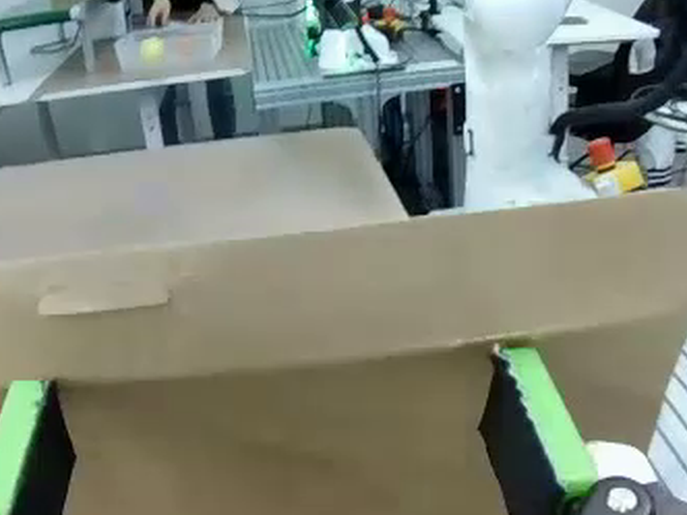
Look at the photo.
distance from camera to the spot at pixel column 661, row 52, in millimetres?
The depth is 1978 mm.
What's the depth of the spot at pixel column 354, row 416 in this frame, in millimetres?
It's about 140 mm away.
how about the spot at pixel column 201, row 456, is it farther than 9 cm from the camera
yep
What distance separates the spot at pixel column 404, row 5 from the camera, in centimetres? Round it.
I'd estimate 243 cm.
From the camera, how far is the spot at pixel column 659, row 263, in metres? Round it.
Looks like 0.13 m.
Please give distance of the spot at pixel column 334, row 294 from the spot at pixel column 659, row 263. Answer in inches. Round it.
Close to 2 in.
